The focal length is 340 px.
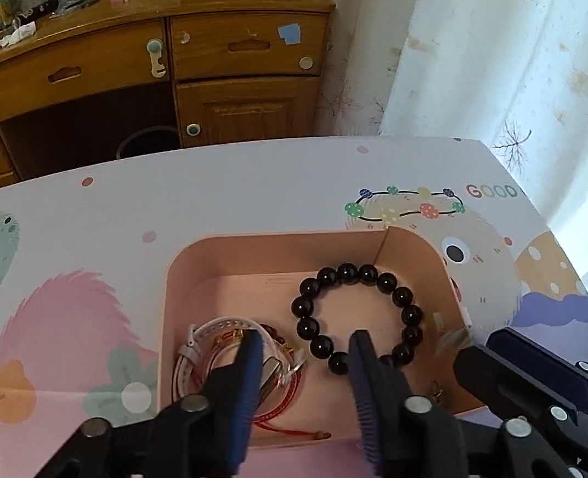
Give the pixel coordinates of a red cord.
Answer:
(215, 361)

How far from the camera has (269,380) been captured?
19.1cm

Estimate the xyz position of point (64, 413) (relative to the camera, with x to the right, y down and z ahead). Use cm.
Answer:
(-15.6, 11.5, 16.6)

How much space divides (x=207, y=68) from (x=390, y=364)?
2.249ft

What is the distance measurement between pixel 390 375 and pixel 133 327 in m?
0.188

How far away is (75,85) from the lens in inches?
22.94

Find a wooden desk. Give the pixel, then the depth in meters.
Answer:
(128, 65), 0.592 meters

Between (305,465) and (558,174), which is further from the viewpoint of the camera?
(558,174)

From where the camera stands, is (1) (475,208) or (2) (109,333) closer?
(2) (109,333)

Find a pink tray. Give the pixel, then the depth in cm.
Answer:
(188, 279), 21.3 cm

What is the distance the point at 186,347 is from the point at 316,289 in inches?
3.74

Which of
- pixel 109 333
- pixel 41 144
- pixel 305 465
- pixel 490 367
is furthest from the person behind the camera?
pixel 41 144

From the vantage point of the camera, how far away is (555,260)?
288mm

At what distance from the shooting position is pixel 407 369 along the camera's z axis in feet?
0.677

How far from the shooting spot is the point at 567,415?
6.6cm

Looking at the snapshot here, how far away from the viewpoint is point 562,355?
0.218m

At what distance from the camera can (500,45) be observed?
0.328 meters

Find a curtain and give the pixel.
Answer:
[577,76]

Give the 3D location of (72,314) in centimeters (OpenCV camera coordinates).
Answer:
(-16.8, 5.5, 21.2)

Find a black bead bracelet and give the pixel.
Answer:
(391,285)

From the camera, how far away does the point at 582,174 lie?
260 mm

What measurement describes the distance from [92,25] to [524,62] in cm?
74.5
